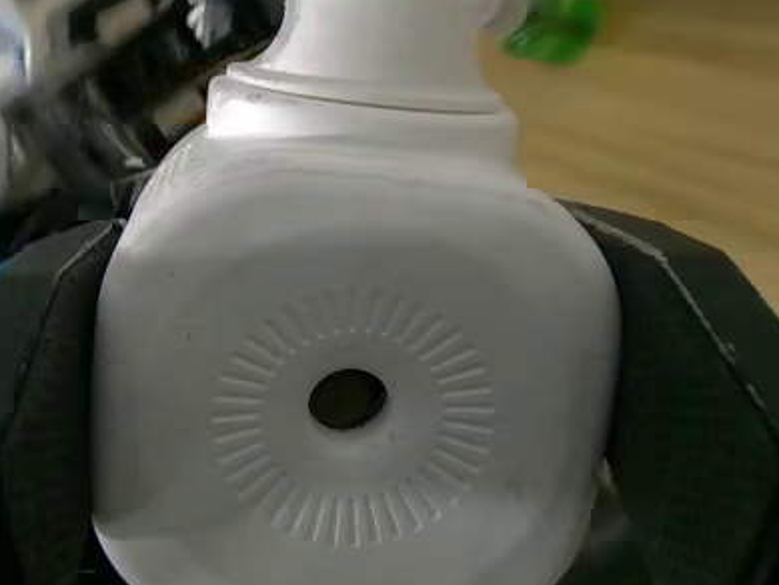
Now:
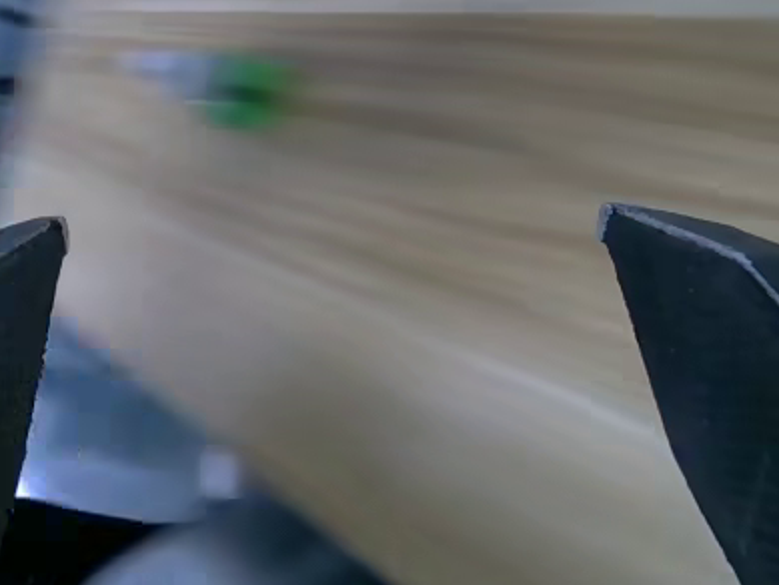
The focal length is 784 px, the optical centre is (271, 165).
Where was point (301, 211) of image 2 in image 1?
[624, 161]
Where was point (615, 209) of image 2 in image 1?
on the gripper
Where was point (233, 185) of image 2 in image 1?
[534, 123]
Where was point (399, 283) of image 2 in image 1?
[759, 260]
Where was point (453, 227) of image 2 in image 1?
out of view
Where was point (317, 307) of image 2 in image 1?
hidden
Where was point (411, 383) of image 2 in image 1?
hidden
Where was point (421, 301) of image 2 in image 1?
out of view
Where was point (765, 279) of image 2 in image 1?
on the gripper
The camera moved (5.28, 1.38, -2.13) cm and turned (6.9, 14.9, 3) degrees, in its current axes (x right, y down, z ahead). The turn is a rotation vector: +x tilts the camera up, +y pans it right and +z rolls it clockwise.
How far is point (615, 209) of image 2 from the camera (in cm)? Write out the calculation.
Same point in image 1: it moves with the camera, so can't triangulate
Depth by eye ≈ 10.2 cm
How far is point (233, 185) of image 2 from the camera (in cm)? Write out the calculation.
Same point in image 1: (534, 123)
Lens distortion: small
Without the rotation = (534, 123) rotated by (-6.9, -14.9, -3) degrees = (321, 210)
Shift in x = 321 - 233 = 88 px
Pixels from centre = 321 - 271 = 50 px
Depth = (focal length × move right - pixels from centre × move ahead) / shift = (784 × 5.28 - 50 × (-2.13)) / 88 = (4139.52 - (-106.5)) / 88 = 4246.02 / 88 = 48.3 cm
